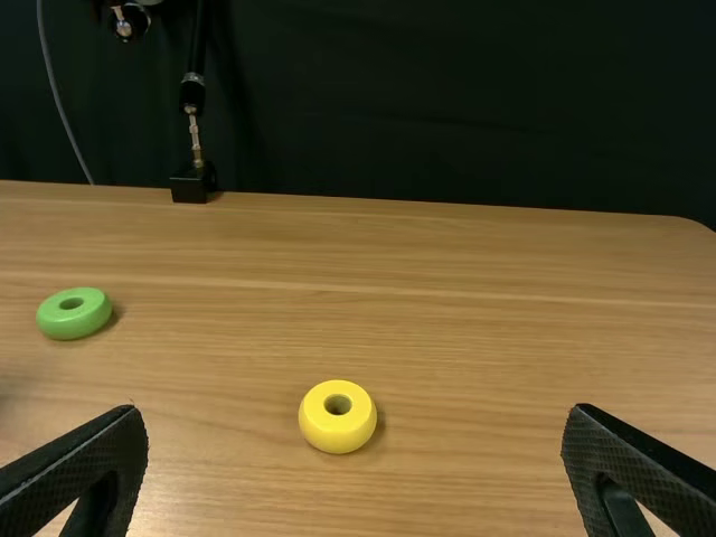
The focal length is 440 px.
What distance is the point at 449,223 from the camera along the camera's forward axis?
0.559 metres

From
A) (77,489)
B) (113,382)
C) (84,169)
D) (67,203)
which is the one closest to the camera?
(77,489)

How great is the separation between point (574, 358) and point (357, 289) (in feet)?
0.642

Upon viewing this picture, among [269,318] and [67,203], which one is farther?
[67,203]

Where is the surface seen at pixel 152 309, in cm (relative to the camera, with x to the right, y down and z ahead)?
(-17.4, 3.4, 38.1)

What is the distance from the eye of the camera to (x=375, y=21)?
1.957ft

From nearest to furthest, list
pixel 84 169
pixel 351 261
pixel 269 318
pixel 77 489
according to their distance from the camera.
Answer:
pixel 77 489
pixel 269 318
pixel 351 261
pixel 84 169

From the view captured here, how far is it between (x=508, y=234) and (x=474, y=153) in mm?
191

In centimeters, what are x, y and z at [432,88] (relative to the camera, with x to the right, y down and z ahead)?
(11.9, -26.6, 63.2)

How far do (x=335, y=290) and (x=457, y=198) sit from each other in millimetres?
375

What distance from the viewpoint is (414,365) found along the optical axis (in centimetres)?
33.5

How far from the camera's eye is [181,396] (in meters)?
0.298

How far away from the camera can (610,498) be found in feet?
0.263

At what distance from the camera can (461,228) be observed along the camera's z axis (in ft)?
1.794

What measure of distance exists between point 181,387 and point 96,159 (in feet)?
1.842

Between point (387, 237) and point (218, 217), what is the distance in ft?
0.701

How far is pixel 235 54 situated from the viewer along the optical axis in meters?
0.631

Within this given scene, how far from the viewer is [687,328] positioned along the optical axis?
15.33 inches

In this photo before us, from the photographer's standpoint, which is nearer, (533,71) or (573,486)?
(573,486)

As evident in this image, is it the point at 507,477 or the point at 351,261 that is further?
the point at 351,261

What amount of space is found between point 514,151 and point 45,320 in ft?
2.070

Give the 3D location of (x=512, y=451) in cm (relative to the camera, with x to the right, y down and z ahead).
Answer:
(10.2, 11.4, 27.1)

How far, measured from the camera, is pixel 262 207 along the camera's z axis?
1.889ft
